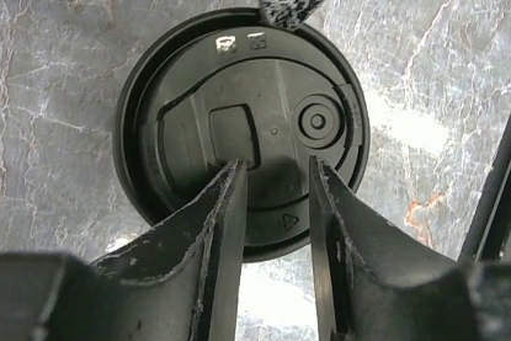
how much further does the gripper need to advance to be level with the round black plastic lid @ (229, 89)
Roughly is fine. Answer: To be level with the round black plastic lid, the gripper must still advance 20 mm.
Tell me the sideways distance I'd have to cover to line up with the round black plastic lid. Roughly is fine. Answer: Measured sideways from the fingers, the position of the round black plastic lid is 15 mm to the left.
